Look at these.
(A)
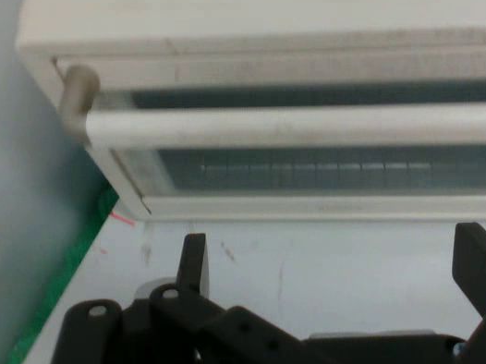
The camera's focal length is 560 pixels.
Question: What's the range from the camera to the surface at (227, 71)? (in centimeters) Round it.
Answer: 36

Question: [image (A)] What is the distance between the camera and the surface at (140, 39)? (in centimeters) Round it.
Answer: 35

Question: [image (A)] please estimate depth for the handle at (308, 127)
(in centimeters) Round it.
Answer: 33

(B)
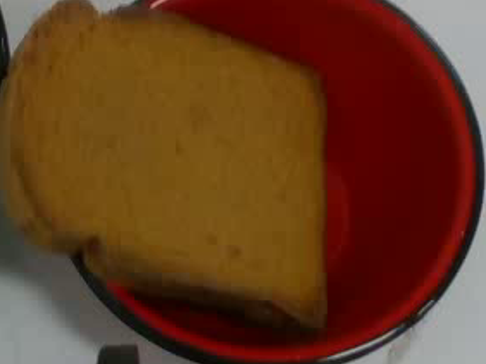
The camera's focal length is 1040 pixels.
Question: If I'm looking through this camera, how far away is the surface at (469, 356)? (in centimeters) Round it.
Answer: 37

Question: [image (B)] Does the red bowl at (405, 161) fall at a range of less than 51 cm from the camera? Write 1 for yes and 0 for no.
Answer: 1

